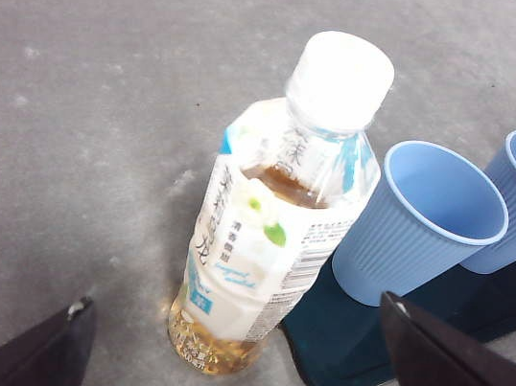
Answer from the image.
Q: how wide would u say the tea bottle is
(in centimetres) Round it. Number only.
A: 6
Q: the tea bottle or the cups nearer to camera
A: tea bottle
